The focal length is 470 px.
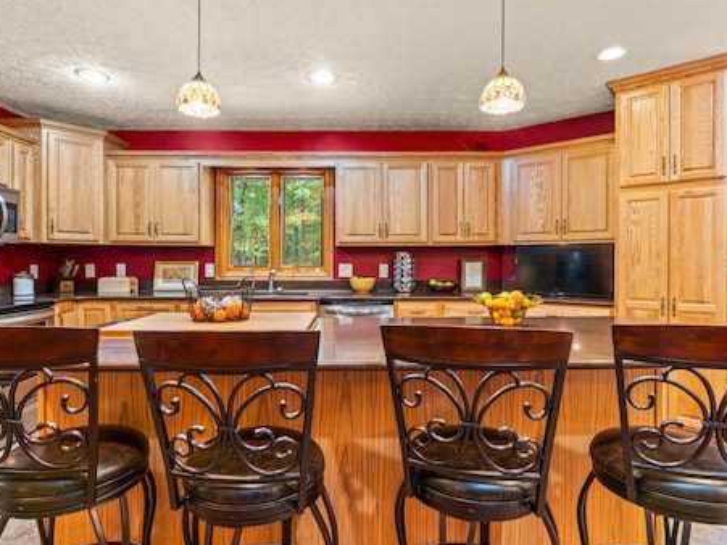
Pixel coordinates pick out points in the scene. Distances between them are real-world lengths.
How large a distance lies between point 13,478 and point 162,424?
0.48 m

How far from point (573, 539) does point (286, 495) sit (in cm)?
115

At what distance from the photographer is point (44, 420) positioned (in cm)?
164

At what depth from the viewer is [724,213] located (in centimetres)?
297

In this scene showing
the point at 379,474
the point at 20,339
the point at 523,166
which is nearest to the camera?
the point at 20,339

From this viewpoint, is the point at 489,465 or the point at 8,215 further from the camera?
the point at 8,215

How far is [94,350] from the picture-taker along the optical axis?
111 cm

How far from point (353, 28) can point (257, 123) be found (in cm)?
185

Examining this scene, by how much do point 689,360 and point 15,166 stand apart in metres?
4.30

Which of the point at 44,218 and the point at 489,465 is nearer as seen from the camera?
the point at 489,465

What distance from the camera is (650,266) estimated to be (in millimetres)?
3191

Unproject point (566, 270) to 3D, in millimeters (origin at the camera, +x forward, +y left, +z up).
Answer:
(3902, -1669, 20)

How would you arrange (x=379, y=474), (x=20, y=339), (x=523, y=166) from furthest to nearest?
(x=523, y=166) → (x=379, y=474) → (x=20, y=339)

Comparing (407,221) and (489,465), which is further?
(407,221)

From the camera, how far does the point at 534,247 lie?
418 cm

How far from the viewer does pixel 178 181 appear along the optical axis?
13.7 ft

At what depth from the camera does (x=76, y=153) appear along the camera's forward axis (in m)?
3.87

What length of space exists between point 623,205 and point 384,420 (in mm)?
2581

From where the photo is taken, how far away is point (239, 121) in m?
4.16

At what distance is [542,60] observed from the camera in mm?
3033

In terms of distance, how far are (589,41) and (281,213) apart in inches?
114

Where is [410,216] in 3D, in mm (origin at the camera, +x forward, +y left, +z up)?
(4263, -420, 506)

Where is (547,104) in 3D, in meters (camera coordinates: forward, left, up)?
(3.81, -1.47, 1.36)
